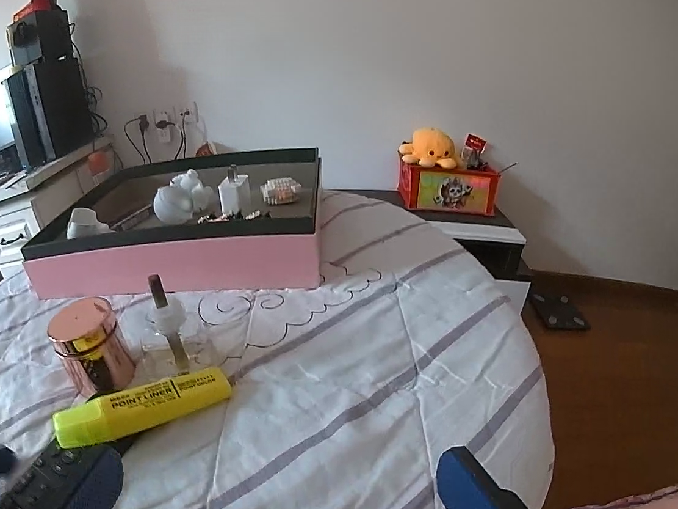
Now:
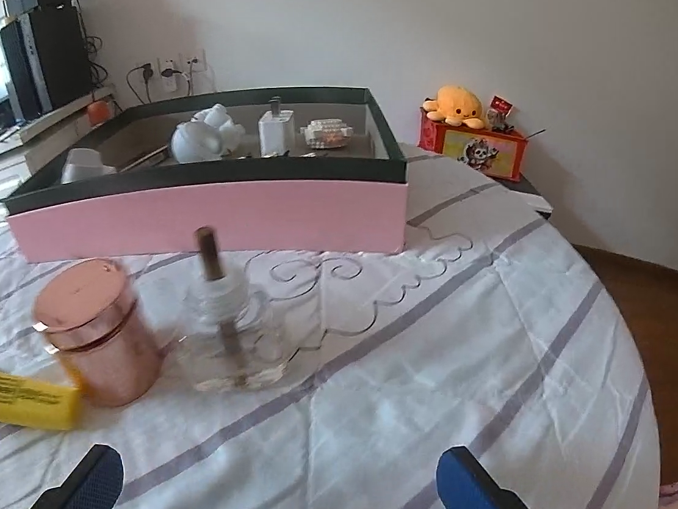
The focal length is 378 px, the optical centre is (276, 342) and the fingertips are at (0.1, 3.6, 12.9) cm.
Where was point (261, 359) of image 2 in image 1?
[200, 363]
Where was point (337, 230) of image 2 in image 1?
[267, 273]
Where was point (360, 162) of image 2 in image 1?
[282, 221]
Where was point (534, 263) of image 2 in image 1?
[434, 287]
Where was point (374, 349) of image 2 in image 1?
[279, 355]
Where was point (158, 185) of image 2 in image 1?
[138, 242]
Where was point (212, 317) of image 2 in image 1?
[162, 332]
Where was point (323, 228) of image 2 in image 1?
[257, 272]
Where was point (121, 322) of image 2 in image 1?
[105, 338]
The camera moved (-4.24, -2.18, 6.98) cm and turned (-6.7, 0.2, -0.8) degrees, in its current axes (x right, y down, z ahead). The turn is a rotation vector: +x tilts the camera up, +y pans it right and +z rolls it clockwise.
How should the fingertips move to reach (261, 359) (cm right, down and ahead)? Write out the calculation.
Match in image 1: (200, 363)
Lens distortion: small
With the camera's turn undone = (200, 363) rotated by (6.7, -0.2, 0.8) degrees = (199, 318)
Disparity in x = 199 - 261 = -62 px
Pixels from centre = 199 - 276 = -77 px
Depth = (focal length × move right - pixels from centre × move ahead) / disparity = (378 × (-4.24) - (-77) × 6.98) / (-62) = (-1602.72 - (-537.46)) / (-62) = -1065.26 / (-62) = 17.2 cm
Right of the camera = (x - centre x) × depth / focal length = (261 - 276) × 17.2 / 378 = -0.7 cm
Down from the camera = (y - centre y) × depth / focal length = (359 - 342) × 17.2 / 378 = 0.8 cm
Offset = (right, down, depth) - fingertips = (-0.7, 0.8, 17.2) - (0.1, 3.6, 12.9) = (-0.8, -2.8, 4.3) cm
Between the fingers? no
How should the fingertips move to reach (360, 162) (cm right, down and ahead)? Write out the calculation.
Match in image 1: (282, 221)
Lens distortion: too large to triangulate
Depth by eye ≈ 17.8 cm
Right of the camera ≈ 4.4 cm
Down from the camera ≈ -9.4 cm
Offset = (right, down, depth) - fingertips = (4.4, -9.4, 17.8) - (0.1, 3.6, 12.9) = (4.3, -13.0, 4.9) cm
Between the fingers? no
